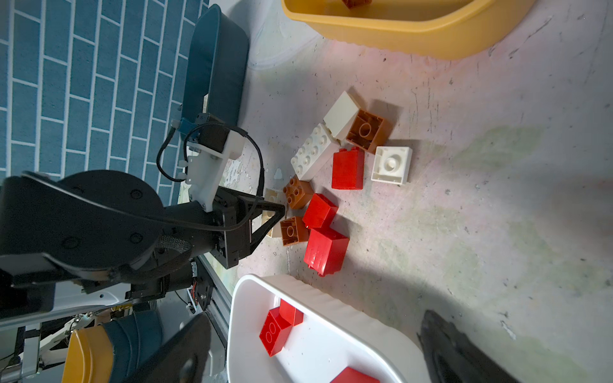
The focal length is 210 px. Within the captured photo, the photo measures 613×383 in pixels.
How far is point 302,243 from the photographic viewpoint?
0.975 feet

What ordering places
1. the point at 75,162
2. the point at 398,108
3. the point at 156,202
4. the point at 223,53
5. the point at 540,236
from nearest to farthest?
the point at 540,236
the point at 156,202
the point at 398,108
the point at 223,53
the point at 75,162

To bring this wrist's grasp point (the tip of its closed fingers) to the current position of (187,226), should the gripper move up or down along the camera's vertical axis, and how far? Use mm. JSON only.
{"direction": "up", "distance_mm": 26}

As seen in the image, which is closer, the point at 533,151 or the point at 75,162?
the point at 533,151

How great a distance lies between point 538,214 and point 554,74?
0.088 meters

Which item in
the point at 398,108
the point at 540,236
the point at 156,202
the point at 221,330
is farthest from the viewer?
the point at 221,330

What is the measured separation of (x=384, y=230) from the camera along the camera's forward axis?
0.715ft

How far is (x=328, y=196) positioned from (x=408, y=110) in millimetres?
123

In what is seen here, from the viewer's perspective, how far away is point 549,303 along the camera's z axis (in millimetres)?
139

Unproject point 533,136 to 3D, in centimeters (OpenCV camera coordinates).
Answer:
(15.6, -4.0, 14.9)

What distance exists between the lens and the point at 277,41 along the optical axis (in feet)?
1.206

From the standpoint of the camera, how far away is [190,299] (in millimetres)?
558

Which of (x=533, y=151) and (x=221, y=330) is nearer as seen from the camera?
(x=533, y=151)

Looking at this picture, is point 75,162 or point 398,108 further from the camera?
point 75,162

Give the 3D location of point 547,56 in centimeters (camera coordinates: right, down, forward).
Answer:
(16.3, -9.0, 14.7)

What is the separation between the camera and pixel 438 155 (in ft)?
0.617

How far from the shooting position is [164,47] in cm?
60.1

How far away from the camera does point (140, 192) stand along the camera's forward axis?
0.180 meters

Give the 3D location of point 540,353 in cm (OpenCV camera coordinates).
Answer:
(15.2, 9.5, 14.0)

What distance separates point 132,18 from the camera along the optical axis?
0.542 m

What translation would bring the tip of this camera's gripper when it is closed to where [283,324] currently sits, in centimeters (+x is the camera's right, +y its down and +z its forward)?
(-3.3, 10.5, 18.8)

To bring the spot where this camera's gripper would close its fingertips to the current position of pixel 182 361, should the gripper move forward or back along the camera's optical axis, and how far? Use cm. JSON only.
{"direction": "back", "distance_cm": 1.9}

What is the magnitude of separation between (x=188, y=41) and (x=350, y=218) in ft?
2.339

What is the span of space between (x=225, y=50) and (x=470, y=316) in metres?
0.485

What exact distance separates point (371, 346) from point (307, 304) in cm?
6.9

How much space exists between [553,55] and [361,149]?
14.6 cm

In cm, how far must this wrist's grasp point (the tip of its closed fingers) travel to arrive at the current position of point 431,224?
14.5
